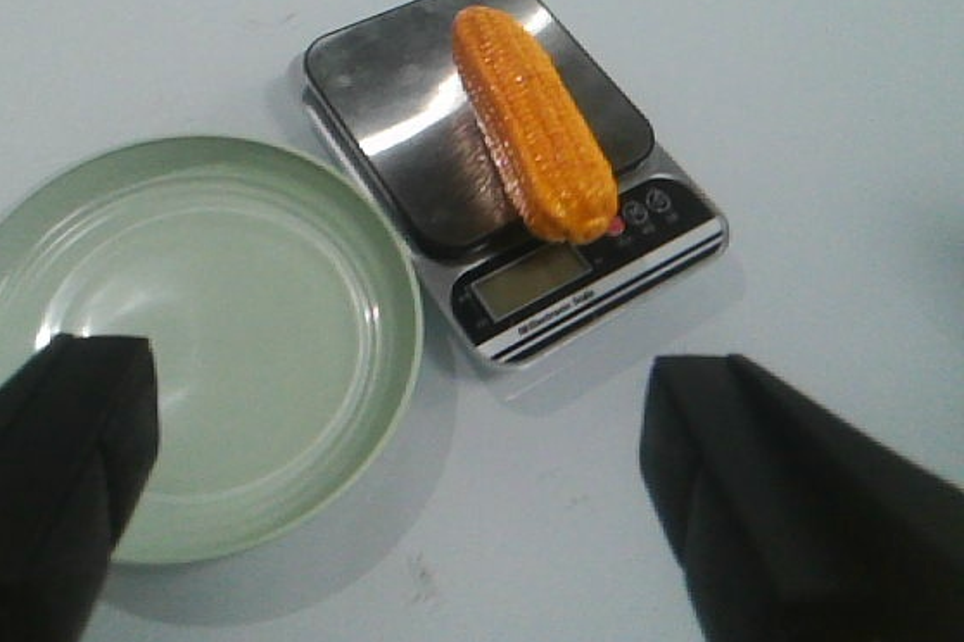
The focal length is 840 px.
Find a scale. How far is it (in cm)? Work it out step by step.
Pixel: (389, 109)
Endpoints: (405, 5), (614, 311)
Size in the image = √((614 - 405)² + (311 - 5)²) = 371 px
Actual size ≈ 19.1 cm
Distance = focal length · actual size / size in the image = 840 · 19.1 / 371 = 43.2 cm
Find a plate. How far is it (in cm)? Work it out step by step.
Pixel: (228, 251)
Endpoints: (24, 202), (359, 472)
Size in the image = √((359 - 24)² + (472 - 202)²) = 430 px
Actual size ≈ 19.2 cm
Distance = focal length · actual size / size in the image = 840 · 19.2 / 430 = 37.5 cm
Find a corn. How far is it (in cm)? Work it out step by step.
Pixel: (546, 156)
Endpoints: (488, 146), (573, 99)
Size in the image = √((573 - 488)² + (146 - 99)²) = 97 px
Actual size ≈ 4.3 cm
Distance = focal length · actual size / size in the image = 840 · 4.3 / 97 = 37.2 cm
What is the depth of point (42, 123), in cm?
43.8
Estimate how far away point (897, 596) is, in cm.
7.0
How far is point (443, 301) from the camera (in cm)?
37.4
